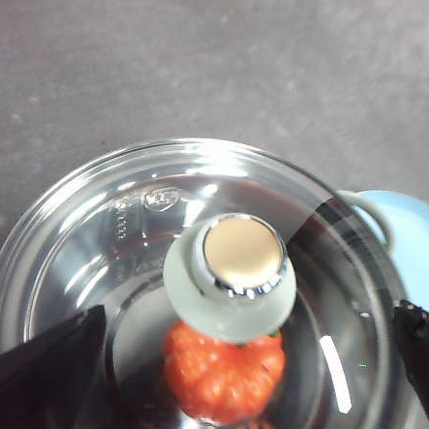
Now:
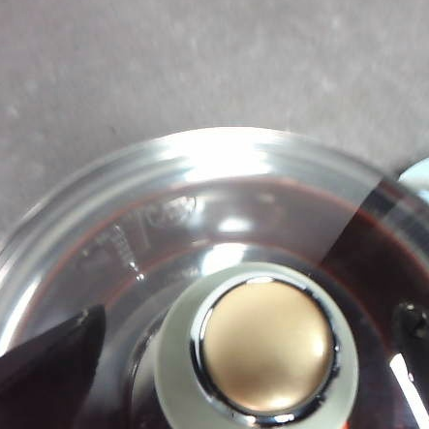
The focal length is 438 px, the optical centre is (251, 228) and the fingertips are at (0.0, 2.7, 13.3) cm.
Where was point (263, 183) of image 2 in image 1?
[235, 183]
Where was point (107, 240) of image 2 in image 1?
[113, 212]
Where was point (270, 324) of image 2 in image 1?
[245, 241]
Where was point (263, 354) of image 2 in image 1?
[240, 256]
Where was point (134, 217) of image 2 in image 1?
[134, 198]
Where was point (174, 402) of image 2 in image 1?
[179, 296]
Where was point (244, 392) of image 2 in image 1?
[227, 275]
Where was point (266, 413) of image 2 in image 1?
[240, 288]
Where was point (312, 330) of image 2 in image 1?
[270, 247]
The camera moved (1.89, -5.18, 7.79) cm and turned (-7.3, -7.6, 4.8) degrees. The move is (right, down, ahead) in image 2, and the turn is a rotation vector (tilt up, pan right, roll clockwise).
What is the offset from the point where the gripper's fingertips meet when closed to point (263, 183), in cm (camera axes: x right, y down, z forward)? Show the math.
Same point in image 1: (235, 183)
Lens distortion: small
With the camera's turn undone = (235, 183) rotated by (7.3, 7.6, -4.8) degrees = (287, 124)
Parallax in y = 124 - 183 = -59 px
Pixels from centre = 124 - 228 = -104 px
Depth = (focal length * move down - pixels from centre * move ahead) / parallax = (438 * (-5.18) - (-104) * 7.79) / (-59) = (-2268.84 - (-810.16)) / (-59) = -1458.68 / (-59) = 24.7 cm
Right of the camera = (x - centre x) * depth / focal length = (263 - 251) * 24.7 / 438 = 0.7 cm
Down from the camera = (y - centre y) * depth / focal length = (183 - 228) * 24.7 / 438 = -2.5 cm
Offset = (right, down, depth) - fingertips = (0.7, -2.5, 24.7) - (0.0, 2.7, 13.3) = (0.7, -5.2, 11.4) cm
Is that point where the fingertips would close? no
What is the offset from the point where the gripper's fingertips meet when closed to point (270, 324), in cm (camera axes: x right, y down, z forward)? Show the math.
Same point in image 1: (245, 241)
Lens distortion: small
With the camera's turn undone = (245, 241) rotated by (7.3, 7.6, -4.8) degrees = (302, 183)
Parallax in y = 183 - 324 = -141 px
Pixels from centre = 183 - 228 = -45 px
Depth = (focal length * move down - pixels from centre * move ahead) / parallax = (438 * (-5.18) - (-45) * 7.79) / (-141) = (-2268.84 - (-350.55)) / (-141) = -1918.29 / (-141) = 13.6 cm
Right of the camera = (x - centre x) * depth / focal length = (270 - 251) * 13.6 / 438 = 0.6 cm
Down from the camera = (y - centre y) * depth / focal length = (324 - 228) * 13.6 / 438 = 3.0 cm
Offset = (right, down, depth) - fingertips = (0.6, 3.0, 13.6) - (0.0, 2.7, 13.3) = (0.6, 0.3, 0.3) cm
Is that point where the fingertips would close? yes
